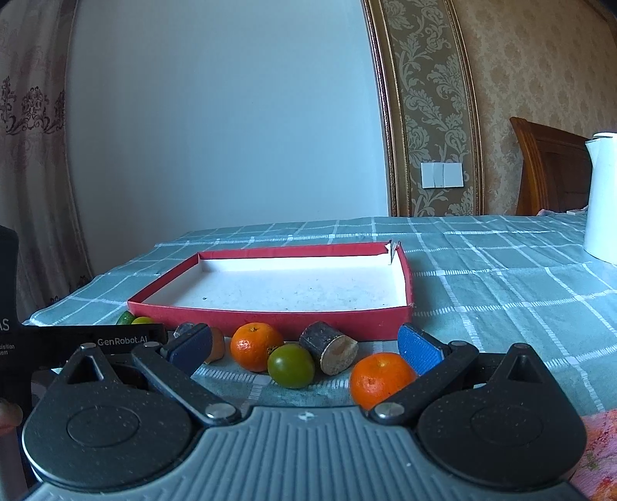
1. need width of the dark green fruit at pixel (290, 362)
3.4 centimetres
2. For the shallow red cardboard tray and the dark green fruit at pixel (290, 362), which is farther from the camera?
the shallow red cardboard tray
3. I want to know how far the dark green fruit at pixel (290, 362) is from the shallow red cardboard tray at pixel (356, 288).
17.7 centimetres
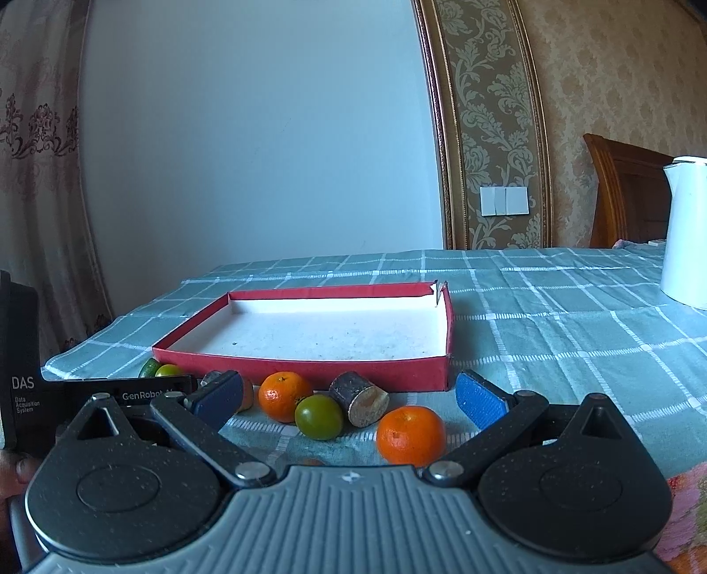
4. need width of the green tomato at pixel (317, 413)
3.4 centimetres
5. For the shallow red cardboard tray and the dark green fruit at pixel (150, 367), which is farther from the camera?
the shallow red cardboard tray
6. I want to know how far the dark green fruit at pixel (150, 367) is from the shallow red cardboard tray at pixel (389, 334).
26.8 centimetres
